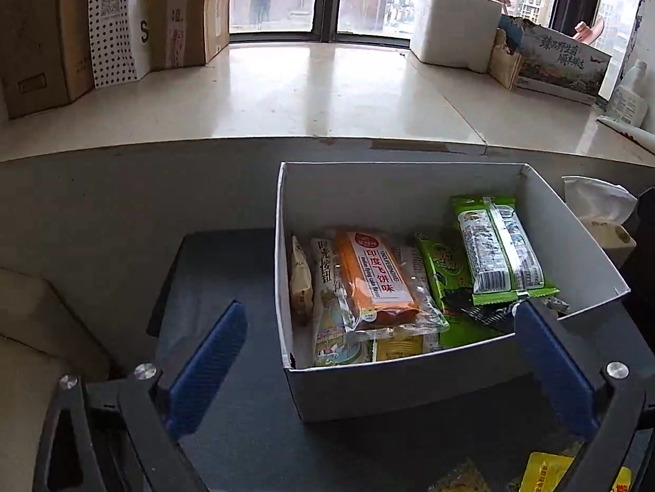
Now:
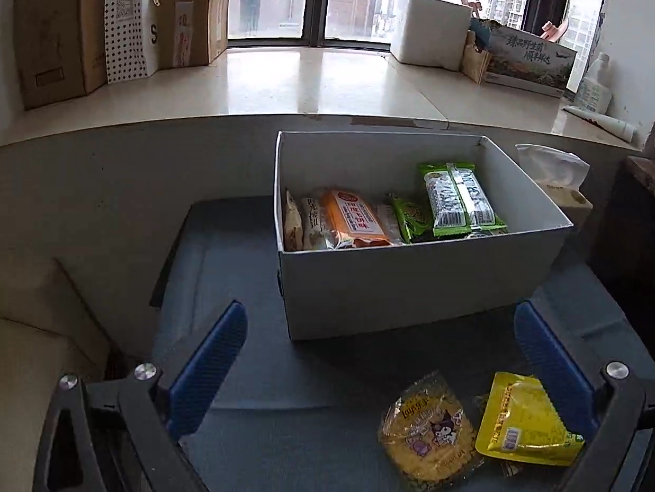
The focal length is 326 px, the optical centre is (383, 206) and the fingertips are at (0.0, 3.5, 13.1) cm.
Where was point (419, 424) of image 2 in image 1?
out of view
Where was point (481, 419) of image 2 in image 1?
out of view
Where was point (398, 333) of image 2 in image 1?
[423, 410]
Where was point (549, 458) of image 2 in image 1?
out of view
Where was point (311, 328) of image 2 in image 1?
[325, 410]
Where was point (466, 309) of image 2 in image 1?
[502, 382]
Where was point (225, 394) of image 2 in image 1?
[229, 480]
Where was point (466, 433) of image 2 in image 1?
out of view
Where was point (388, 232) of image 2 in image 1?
[417, 292]
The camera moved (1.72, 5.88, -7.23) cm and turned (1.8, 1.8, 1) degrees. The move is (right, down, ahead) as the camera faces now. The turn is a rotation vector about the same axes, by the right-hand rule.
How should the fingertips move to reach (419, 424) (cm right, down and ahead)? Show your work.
In image 1: out of view, so can't triangulate
Depth by eye ≈ 21.8 cm
Right of the camera ≈ 2.9 cm
Down from the camera ≈ 17.4 cm
Offset = (right, down, depth) − fingertips = (2.9, 17.4, 21.8) − (0.0, 3.5, 13.1) = (2.9, 13.9, 8.7) cm
Between the fingers? no
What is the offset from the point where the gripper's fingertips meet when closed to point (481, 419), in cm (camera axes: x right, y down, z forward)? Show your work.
In image 1: out of view, so can't triangulate
Depth by eye ≈ 24.3 cm
Right of the camera ≈ 9.0 cm
Down from the camera ≈ 19.5 cm
Offset = (right, down, depth) − fingertips = (9.0, 19.5, 24.3) − (0.0, 3.5, 13.1) = (9.0, 16.0, 11.2) cm
Between the fingers? no
